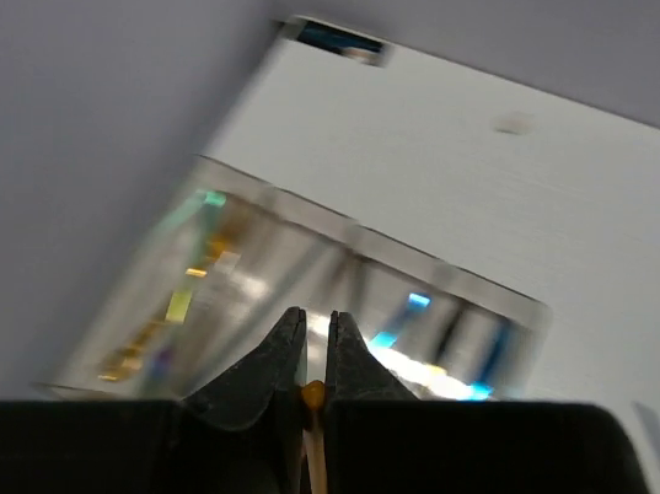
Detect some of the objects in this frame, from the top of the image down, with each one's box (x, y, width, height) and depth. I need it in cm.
- clear plastic organizer tray: [42, 157, 505, 244], 45.1 cm
- blue pen: [370, 292, 61, 56], 42.1 cm
- black pen: [431, 300, 36, 66], 41.0 cm
- blue pen: [474, 317, 40, 75], 40.2 cm

